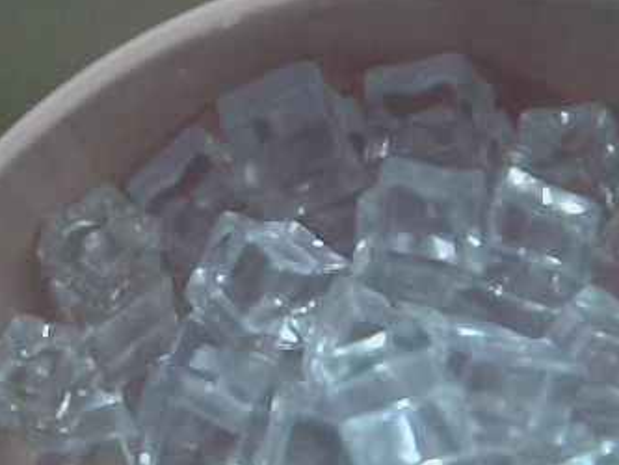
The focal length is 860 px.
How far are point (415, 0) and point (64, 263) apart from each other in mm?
88

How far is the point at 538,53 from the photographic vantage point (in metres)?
0.17

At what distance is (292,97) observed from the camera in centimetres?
17.2

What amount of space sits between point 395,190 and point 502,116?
2.9 cm

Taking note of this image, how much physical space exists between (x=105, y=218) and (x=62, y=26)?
0.07m

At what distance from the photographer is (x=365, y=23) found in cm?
14.8

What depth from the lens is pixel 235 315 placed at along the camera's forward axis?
176 mm

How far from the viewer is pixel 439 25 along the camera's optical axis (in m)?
0.15

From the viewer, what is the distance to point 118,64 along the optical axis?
120mm

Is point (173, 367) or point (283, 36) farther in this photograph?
point (173, 367)

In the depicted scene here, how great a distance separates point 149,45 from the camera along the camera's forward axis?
121mm

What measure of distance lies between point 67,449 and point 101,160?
0.06 metres

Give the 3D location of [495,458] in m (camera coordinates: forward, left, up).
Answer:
(0.177, -0.036, -0.044)

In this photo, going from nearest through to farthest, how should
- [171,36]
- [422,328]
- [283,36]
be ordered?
1. [171,36]
2. [283,36]
3. [422,328]

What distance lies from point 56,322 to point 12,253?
0.02 meters

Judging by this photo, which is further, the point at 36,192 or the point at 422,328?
the point at 422,328

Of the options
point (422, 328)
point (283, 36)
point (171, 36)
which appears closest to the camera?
point (171, 36)

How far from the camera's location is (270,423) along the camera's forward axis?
0.573 feet

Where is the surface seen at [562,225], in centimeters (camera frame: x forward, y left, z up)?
(17.6, -4.9, 0.2)

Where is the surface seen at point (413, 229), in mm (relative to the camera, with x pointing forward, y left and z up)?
(170, -20, 1)

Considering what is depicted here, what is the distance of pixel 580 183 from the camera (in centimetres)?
18.0

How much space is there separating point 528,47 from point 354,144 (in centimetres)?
3.7
